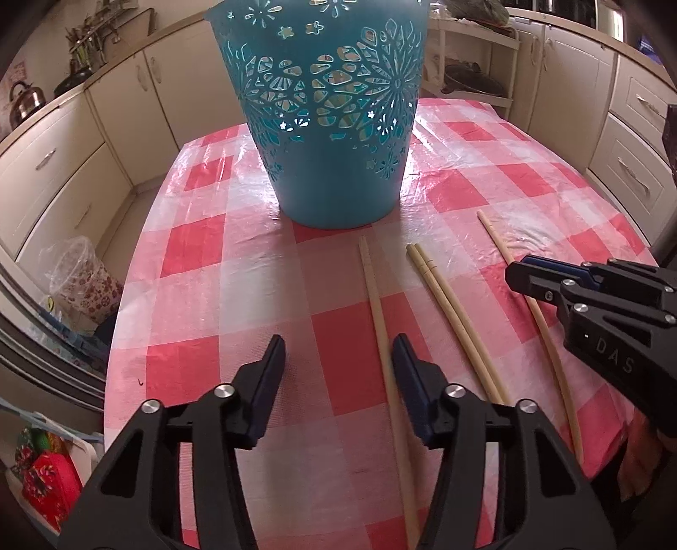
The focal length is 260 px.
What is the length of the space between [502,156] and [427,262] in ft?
0.674

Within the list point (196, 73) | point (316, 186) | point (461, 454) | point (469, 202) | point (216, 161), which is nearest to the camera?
point (461, 454)

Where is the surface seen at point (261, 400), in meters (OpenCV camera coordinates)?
(-0.025, 0.042, 0.078)

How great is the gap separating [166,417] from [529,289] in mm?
176

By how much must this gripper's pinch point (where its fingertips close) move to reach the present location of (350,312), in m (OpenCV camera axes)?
(0.007, -0.014, 0.011)

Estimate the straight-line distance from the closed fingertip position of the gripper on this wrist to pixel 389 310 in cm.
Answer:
3.4

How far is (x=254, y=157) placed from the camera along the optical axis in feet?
0.839

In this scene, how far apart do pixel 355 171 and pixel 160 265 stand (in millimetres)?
160

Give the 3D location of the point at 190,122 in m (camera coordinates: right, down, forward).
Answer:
(-0.651, -0.676, 0.876)

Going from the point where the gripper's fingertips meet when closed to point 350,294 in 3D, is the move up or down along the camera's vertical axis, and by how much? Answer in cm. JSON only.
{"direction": "up", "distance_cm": 2.4}

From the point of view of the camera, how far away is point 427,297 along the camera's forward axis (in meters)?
0.143

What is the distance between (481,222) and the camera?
0.177m

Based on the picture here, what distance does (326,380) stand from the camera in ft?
0.391

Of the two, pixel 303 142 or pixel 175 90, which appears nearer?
pixel 303 142

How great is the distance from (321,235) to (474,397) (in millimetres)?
140

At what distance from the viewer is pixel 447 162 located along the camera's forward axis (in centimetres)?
22.8

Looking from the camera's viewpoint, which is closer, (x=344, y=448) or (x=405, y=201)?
(x=344, y=448)

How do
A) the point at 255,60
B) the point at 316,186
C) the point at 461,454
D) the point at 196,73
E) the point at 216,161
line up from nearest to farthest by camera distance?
1. the point at 461,454
2. the point at 255,60
3. the point at 316,186
4. the point at 216,161
5. the point at 196,73

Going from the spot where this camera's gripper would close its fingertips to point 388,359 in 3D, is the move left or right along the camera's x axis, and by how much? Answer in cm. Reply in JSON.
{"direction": "right", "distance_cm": 2.6}

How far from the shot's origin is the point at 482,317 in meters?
0.131

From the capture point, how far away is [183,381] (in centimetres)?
11.9

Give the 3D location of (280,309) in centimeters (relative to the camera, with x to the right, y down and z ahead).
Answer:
(-3.2, 1.9, 14.6)

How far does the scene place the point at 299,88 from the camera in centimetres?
9.6

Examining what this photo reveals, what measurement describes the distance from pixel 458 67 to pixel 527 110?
32.7 centimetres

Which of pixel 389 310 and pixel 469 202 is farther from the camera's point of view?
pixel 469 202

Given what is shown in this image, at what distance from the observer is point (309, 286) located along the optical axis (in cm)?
15.4

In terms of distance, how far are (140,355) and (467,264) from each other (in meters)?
0.221
